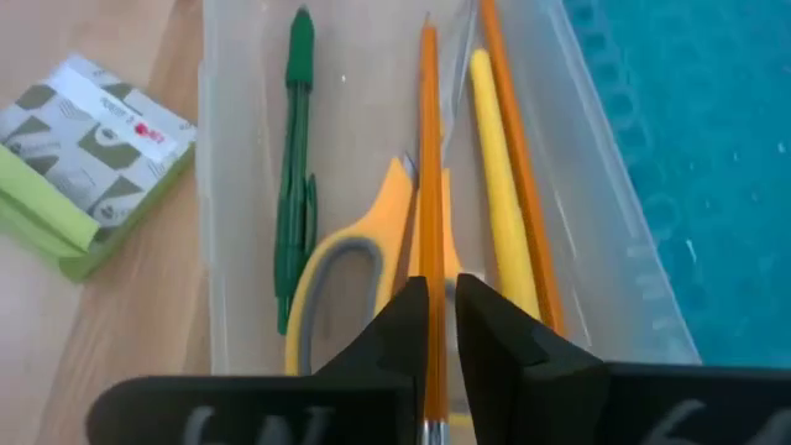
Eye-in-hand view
Cropping steadily from the right border, which object starts losing pixels first: the orange pencil seen at (525,184) or the green pen seen at (294,242)?
Answer: The orange pencil.
In the horizontal range covered by the green pen seen at (294,242) and the orange pencil seen at (525,184), is the green pen seen at (294,242) at the left or right end?
Answer: Left.
